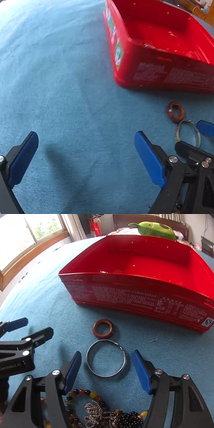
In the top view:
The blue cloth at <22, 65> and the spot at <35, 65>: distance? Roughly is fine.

0.02 meters

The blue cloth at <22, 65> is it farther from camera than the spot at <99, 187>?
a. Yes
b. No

a. Yes

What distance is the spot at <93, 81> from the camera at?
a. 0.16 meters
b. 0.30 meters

a. 0.16 meters

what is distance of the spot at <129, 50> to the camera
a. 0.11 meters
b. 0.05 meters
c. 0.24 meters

a. 0.11 meters

